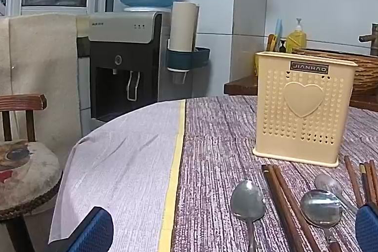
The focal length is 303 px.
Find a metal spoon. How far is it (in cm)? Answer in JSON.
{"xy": [250, 234], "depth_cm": 26.9}
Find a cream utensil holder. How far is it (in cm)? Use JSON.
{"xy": [304, 111], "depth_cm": 41.8}
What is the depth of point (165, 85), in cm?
101.9
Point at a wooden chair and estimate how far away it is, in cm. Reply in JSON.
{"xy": [2, 165], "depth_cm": 53.1}
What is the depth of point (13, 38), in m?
0.738
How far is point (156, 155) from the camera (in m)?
0.427
